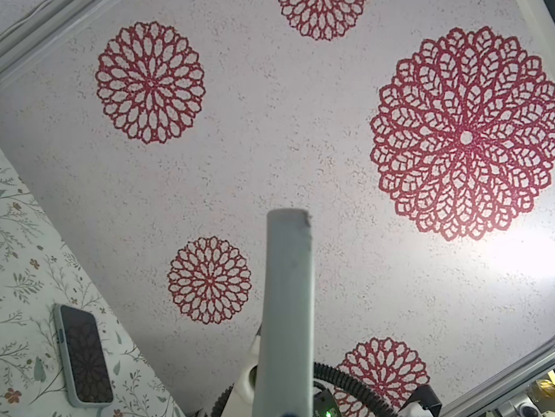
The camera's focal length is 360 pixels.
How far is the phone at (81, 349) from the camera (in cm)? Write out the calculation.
Real size ≈ 14.2 cm
Opposite edges: (74, 308), (92, 407)
Apparent size = √((92 − 74)² + (407 − 308)²) = 101 px
Depth = focal length × real size / apparent size = 360 × 14.2 / 101 = 50.6 cm
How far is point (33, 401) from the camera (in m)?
0.416
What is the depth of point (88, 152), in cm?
68.6
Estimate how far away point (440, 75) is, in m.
0.683
